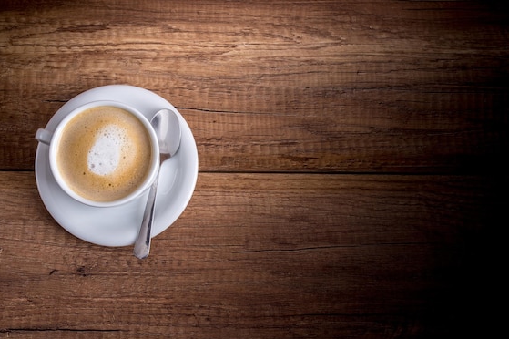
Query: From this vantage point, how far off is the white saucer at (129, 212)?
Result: I'd say 75.7 cm.
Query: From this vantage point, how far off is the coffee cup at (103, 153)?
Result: I'd say 73.6 cm.
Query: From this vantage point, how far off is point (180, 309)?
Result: I'd say 79.8 cm.
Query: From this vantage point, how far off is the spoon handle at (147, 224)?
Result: I'd say 74.3 cm.
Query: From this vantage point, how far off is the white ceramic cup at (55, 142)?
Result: I'd say 73.2 cm.
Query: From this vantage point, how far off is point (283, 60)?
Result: I'd say 82.3 cm.
